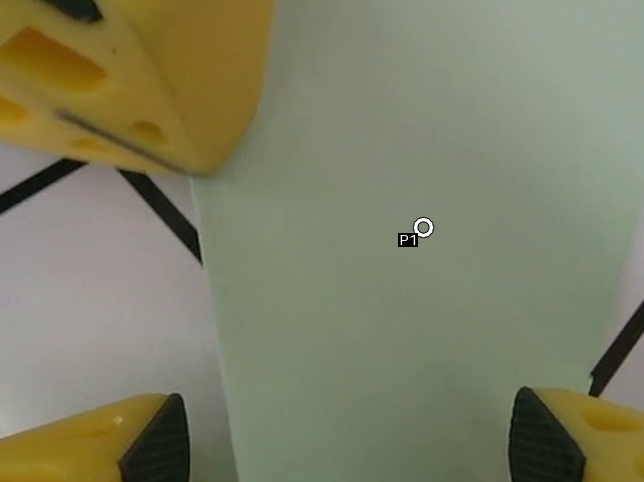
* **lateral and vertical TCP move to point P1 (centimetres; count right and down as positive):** +1.6, -0.2
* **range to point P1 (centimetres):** 13.9
